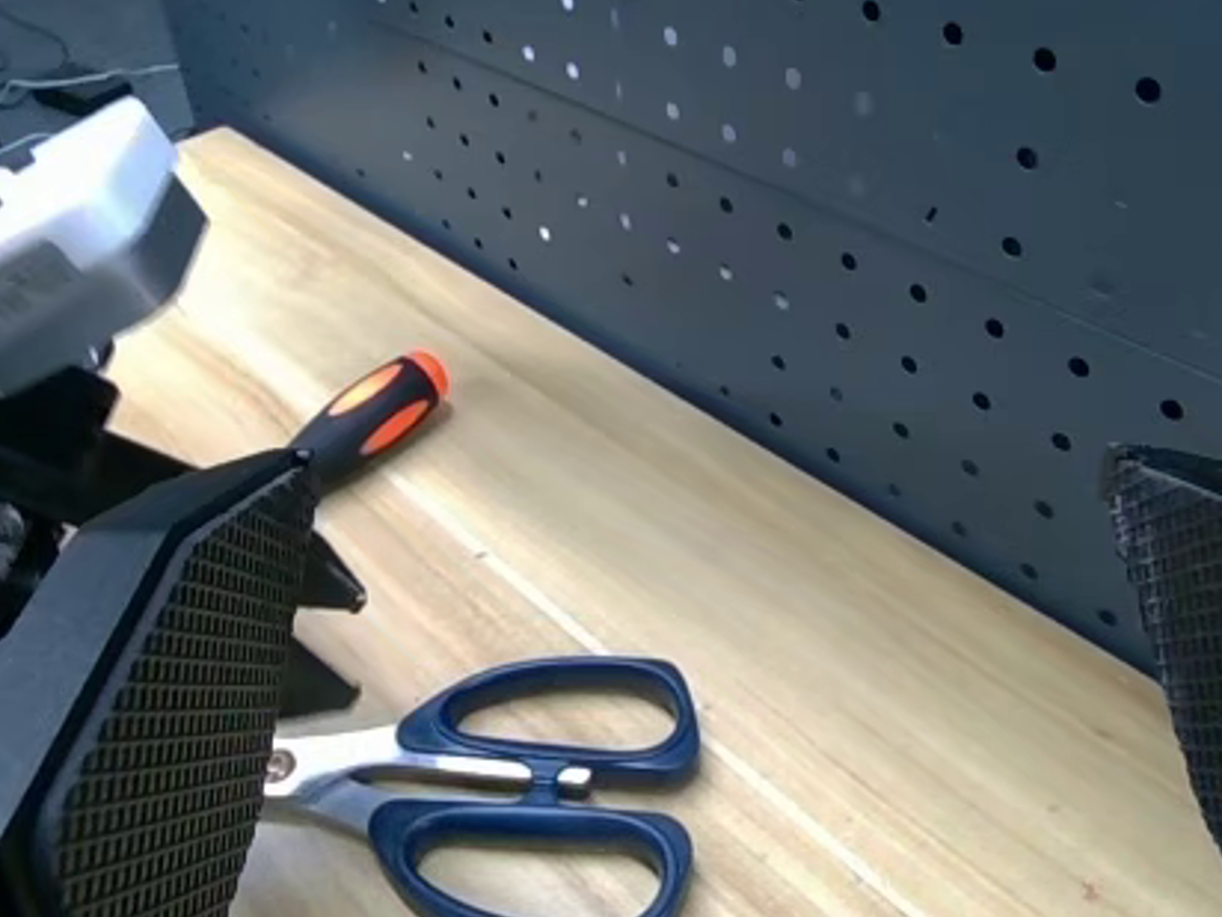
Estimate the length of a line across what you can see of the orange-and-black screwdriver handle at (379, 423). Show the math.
Physical span ≈ 2.7 cm
Edge pixels: (353, 387), (397, 447)
Span in pixels = √((397 - 353)² + (447 - 387)²) = 74 px
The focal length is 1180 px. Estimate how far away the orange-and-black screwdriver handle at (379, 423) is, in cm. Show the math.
Distance from the camera = focal length × physical span / span in pixels = 1180 × 2.7 / 74 = 43.1 cm
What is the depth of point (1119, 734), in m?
0.34
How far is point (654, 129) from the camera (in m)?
0.41
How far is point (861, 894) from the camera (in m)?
0.30
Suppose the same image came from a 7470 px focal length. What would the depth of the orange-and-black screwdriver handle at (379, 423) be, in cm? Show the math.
Distance from the camera = focal length × physical span / span in pixels = 7470 × 2.7 / 74 = 272.6 cm
